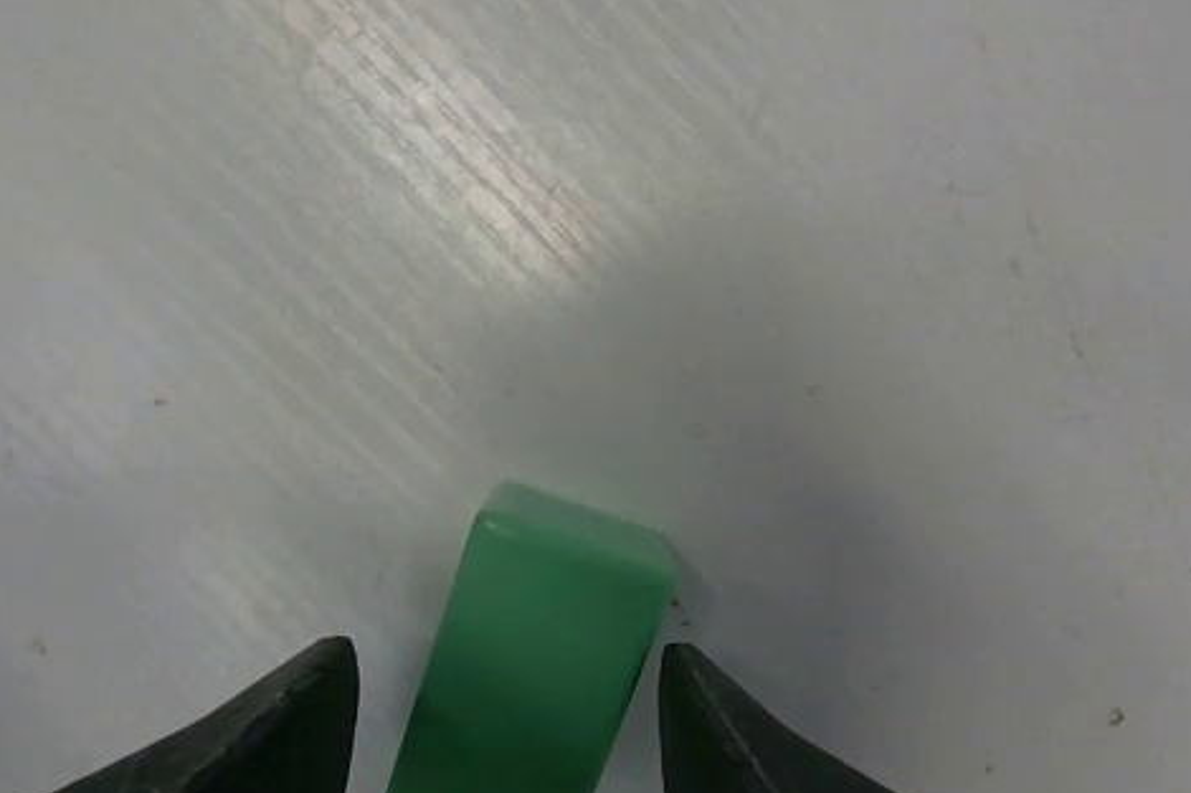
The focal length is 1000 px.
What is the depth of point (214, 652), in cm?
17.5
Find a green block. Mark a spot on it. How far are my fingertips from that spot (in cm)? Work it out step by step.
Where the fingertips would meet: pixel (502, 665), depth ≈ 14.9 cm
Green block: pixel (561, 589), depth ≈ 13.9 cm
Ahead = object depth - fingertip depth = 13.9 - 14.9 = -1.0 cm
Right of the fingertips ≈ 0.9 cm
Down from the fingertips ≈ -1.2 cm
Straight-line distance = √(ahead² + right² + down²) = √((-1.0)² + 0.9² + (-1.2)²) = 1.8 cm
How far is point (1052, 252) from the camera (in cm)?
15.3
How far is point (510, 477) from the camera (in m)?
0.17
